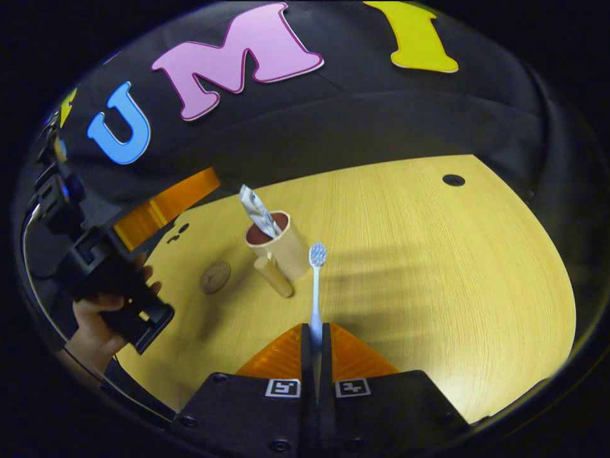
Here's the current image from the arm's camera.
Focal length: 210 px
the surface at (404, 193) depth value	0.400 m.
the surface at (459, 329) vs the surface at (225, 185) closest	The surface at (459, 329).
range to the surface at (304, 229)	0.426 m.
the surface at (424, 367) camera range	0.154 m.
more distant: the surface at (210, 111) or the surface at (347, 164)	The surface at (347, 164).
